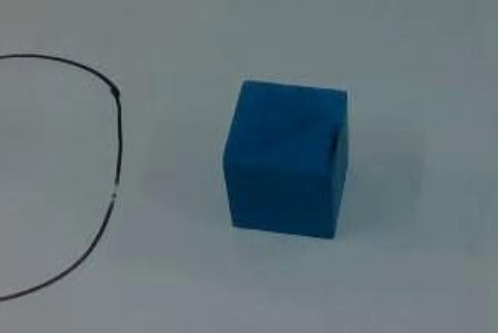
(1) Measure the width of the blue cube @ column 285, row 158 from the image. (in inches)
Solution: ~2.2 in
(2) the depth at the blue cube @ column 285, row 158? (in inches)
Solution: ~16.9 in
